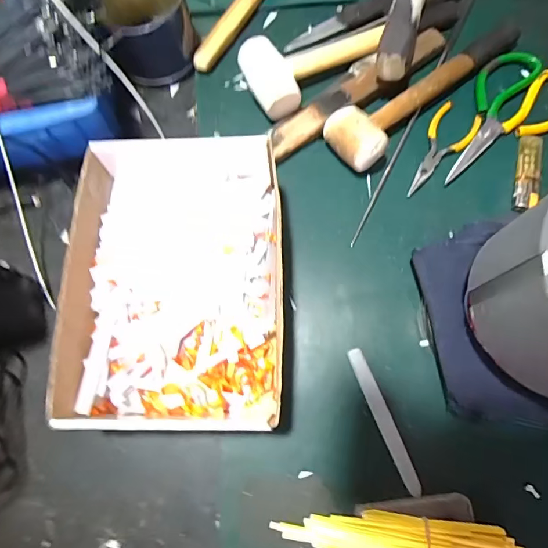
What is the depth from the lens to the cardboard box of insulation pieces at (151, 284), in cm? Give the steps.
Opposite edges: (164, 139), (164, 431)
Physical size across the view ≈ 26.6 cm
Size in the image = 431 - 139 = 292 px
Focal length ≈ 400 px
Distance = focal length × physical size / size in the image = 400 × 26.6 / 292 = 36.4 cm
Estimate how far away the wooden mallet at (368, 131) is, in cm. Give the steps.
Opposite edges: (348, 165), (513, 26)
Physical size across the view ≈ 23.3 cm
Size in the image = √((513 - 348)² + (165 - 26)²) = 216 px
Distance = focal length × physical size / size in the image = 400 × 23.3 / 216 = 43.1 cm
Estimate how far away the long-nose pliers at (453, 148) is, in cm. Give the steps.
Opposite edges: (452, 104), (407, 197)
Physical size across the view ≈ 11.0 cm
Size in the image = √((452 - 407)² + (197 - 104)²) = 103 px
Distance = focal length × physical size / size in the image = 400 × 11.0 / 103 = 42.7 cm
